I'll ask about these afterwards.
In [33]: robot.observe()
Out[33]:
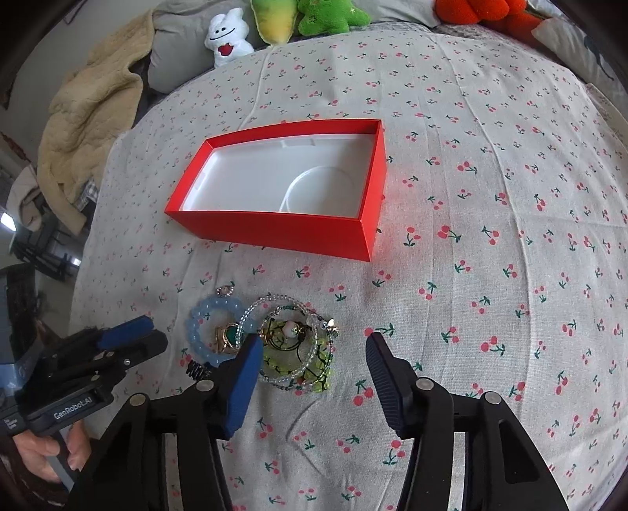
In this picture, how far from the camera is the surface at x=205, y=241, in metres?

0.227 meters

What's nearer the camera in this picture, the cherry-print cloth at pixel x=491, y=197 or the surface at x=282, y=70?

The cherry-print cloth at pixel x=491, y=197

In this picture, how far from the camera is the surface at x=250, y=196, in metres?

0.181 meters

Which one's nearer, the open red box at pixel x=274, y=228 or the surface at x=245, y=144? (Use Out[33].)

The open red box at pixel x=274, y=228

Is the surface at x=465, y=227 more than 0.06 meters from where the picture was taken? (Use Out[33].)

Yep

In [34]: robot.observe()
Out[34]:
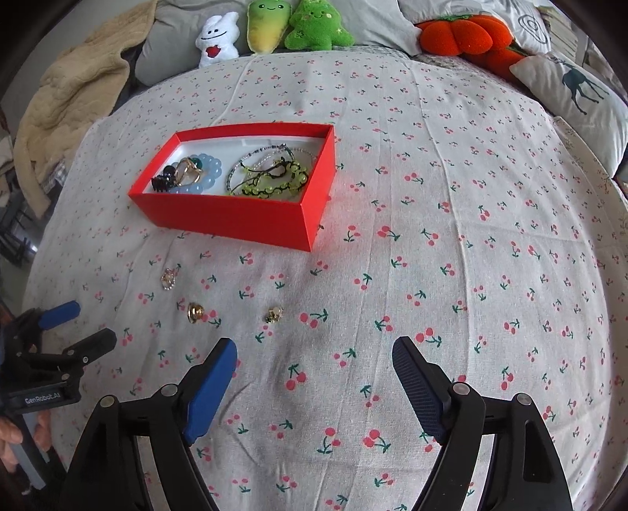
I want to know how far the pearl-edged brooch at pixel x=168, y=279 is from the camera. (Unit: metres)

0.183 meters

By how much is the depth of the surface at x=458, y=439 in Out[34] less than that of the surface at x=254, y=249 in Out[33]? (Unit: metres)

0.158 meters

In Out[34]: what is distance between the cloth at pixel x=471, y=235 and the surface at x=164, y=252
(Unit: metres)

0.279 meters

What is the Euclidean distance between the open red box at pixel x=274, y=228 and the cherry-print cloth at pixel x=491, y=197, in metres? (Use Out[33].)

0.177 meters

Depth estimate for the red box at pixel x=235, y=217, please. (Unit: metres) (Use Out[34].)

0.165 meters

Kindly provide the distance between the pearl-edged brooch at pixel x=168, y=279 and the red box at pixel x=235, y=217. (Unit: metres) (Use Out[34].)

0.086 meters

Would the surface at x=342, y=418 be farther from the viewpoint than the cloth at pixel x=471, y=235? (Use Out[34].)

Nope

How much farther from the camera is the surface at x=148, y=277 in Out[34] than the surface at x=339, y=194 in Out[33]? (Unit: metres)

0.030 meters

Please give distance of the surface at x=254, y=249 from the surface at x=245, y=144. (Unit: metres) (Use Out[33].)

0.103 meters

